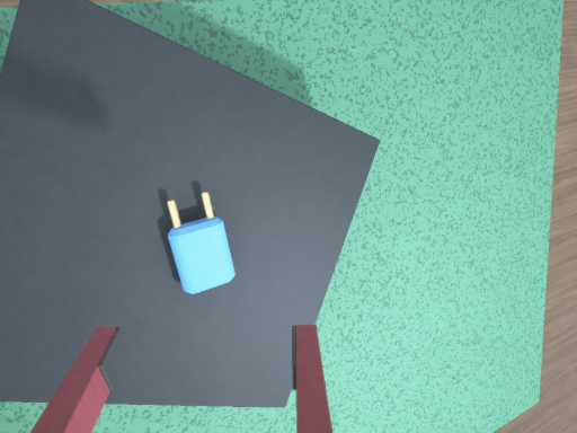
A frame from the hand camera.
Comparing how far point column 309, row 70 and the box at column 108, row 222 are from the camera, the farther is point column 309, row 70.
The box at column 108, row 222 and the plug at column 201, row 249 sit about five centimetres from each other.
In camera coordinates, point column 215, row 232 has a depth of twenty centimetres.
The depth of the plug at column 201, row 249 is twenty centimetres.
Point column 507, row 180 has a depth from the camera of forty-five centimetres.
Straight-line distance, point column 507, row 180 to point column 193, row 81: forty-two centimetres.
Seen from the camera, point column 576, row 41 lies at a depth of one hundred fifty-one centimetres.
